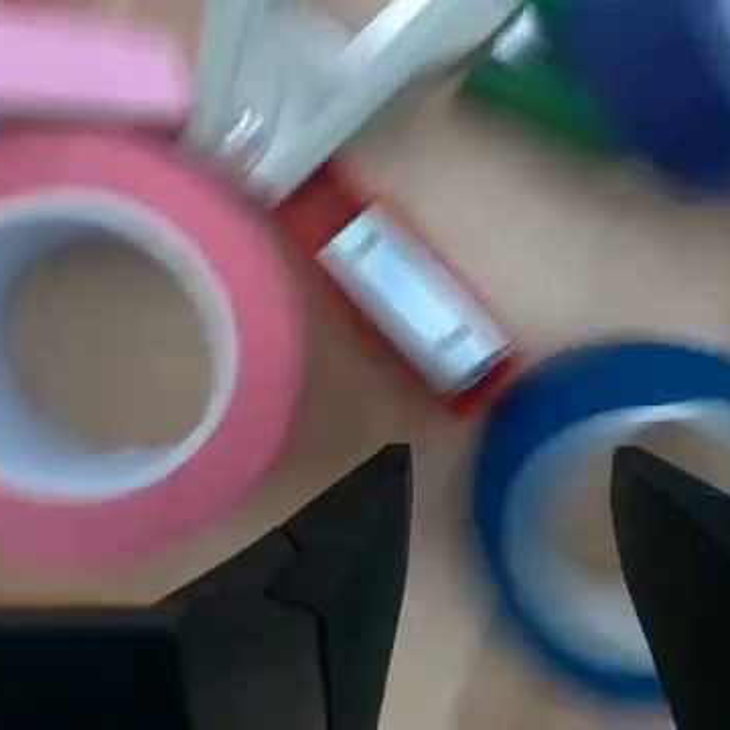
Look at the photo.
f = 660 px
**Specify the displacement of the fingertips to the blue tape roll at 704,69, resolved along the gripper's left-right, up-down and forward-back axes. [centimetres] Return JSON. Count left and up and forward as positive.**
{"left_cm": -2.5, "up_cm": 6.2, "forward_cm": 0.7}

